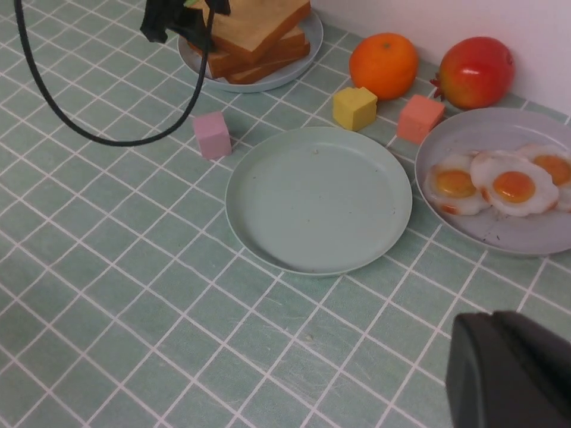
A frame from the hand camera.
Q: Checking: how far is the spot at (438, 72) from my camera right now? Report lengths in centimetres.
A: 61.3 cm
Q: Range to the spot at (154, 103)? Report lengths in centimetres.
A: 66.3 cm
Q: Calculate the distance from the spot at (154, 103) to the spot at (438, 72). Report lengths in centimetres.
A: 33.7 cm
